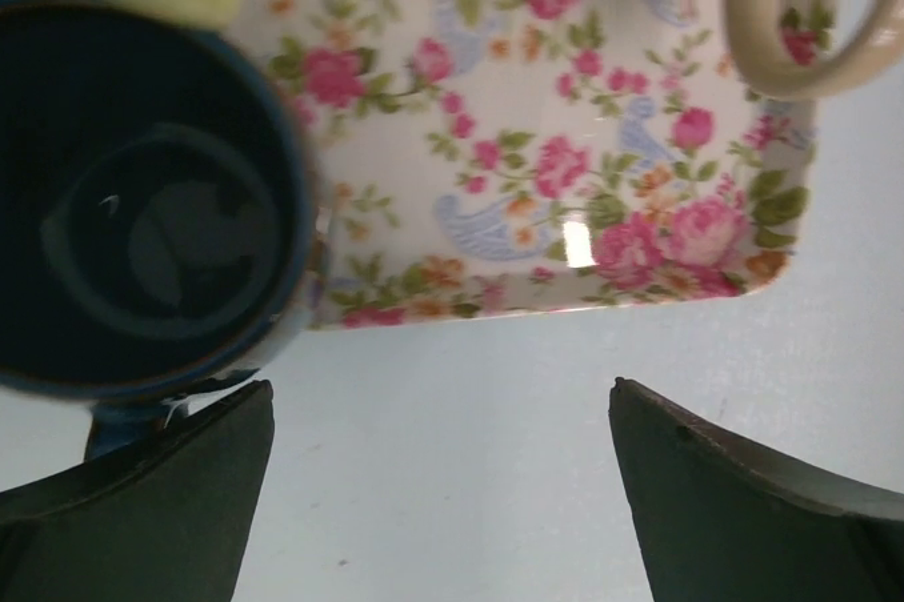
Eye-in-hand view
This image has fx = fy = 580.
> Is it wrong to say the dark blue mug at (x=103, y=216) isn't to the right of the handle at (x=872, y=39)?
no
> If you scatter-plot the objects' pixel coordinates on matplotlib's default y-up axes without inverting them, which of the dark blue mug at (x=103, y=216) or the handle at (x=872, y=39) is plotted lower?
the handle
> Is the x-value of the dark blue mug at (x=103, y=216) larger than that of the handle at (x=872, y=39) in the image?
no
